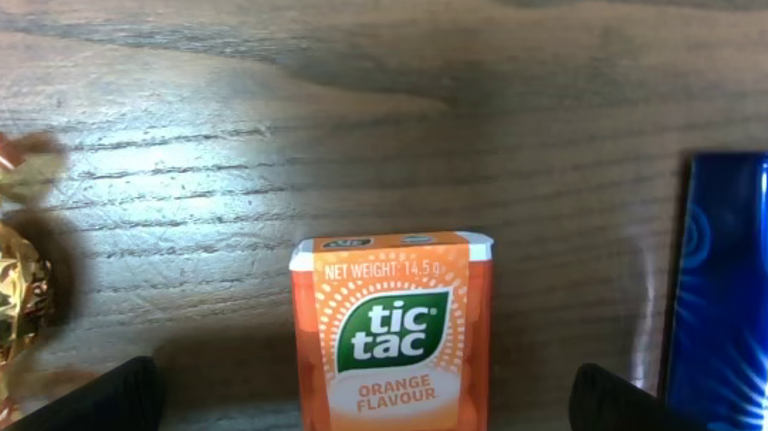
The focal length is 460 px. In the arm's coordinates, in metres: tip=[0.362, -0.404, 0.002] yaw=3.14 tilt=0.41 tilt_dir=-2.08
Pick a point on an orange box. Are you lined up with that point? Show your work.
Orange box: pixel (389, 289)
Where the gripper would land: (357, 391)
Offset right in the image: about 0.004 m
Offset up in the image: about 0.024 m
Image right, in the arm's axes = (cos(yaw), sin(yaw)) = (cos(3.14), sin(3.14)) = (-1.000, 0.002)
Image up, in the arm's axes = (-sin(yaw), cos(yaw)) = (-0.002, -1.000)
Move = offset right * image right + offset up * image up = 0.004 * (-1.000, 0.002) + 0.024 * (-0.002, -1.000) = (-0.004, -0.024) m
Goal = tip + move = (0.362, -0.404) + (-0.004, -0.024) = (0.358, -0.428) m
Length of the move = sqrt((-0.004)^2 + (-0.024)^2) = 0.024 m
Lined up (within 0.02 m)? 0.024 >= 0.02, so no
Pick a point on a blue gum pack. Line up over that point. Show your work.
Blue gum pack: pixel (743, 369)
Where the gripper would land: (357, 391)
Offset right in the image: about 0.073 m
Offset up in the image: about 0.008 m
Image right, in the arm's axes = (cos(yaw), sin(yaw)) = (cos(3.14), sin(3.14)) = (-1.000, 0.002)
Image up, in the arm's axes = (-sin(yaw), cos(yaw)) = (-0.002, -1.000)
Move = offset right * image right + offset up * image up = 0.073 * (-1.000, 0.002) + 0.008 * (-0.002, -1.000) = (-0.073, -0.008) m
Goal = tip + move = (0.362, -0.404) + (-0.073, -0.008) = (0.289, -0.412) m
Length of the move = sqrt((-0.073)^2 + (-0.008)^2) = 0.073 m
Lined up to begin with (within 0.02 m)? 0.073 >= 0.02, so no
